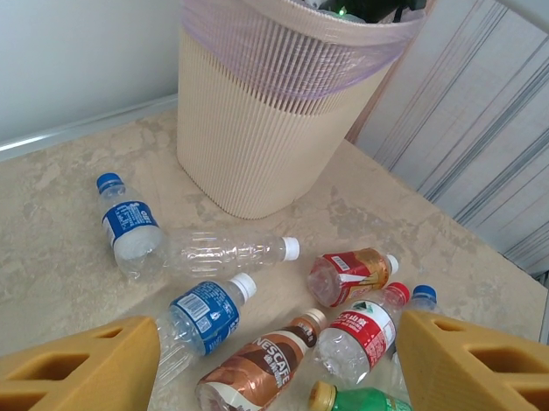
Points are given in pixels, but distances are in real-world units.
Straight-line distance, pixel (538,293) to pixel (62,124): 84.8 centimetres.
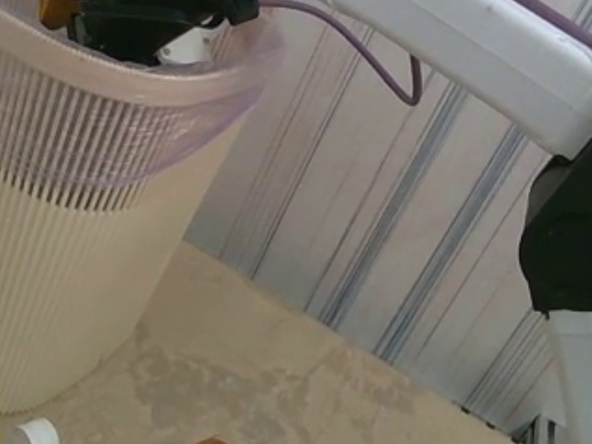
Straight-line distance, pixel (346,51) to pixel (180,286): 29.8 centimetres.
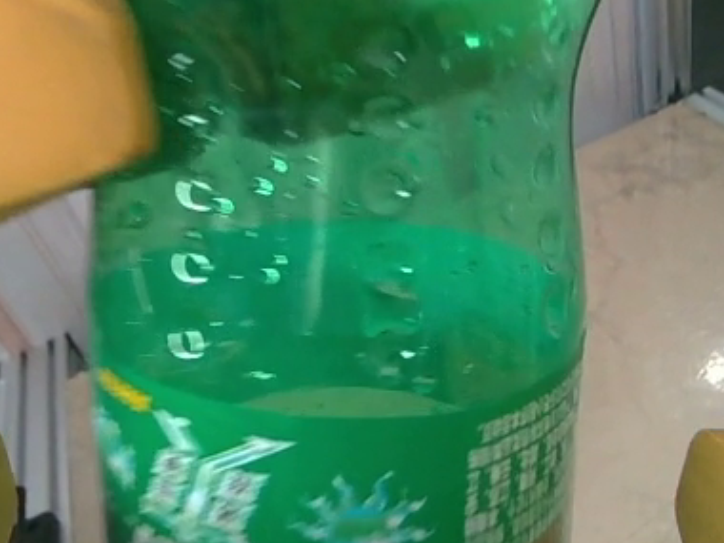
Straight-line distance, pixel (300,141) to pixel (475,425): 3.2 centimetres.
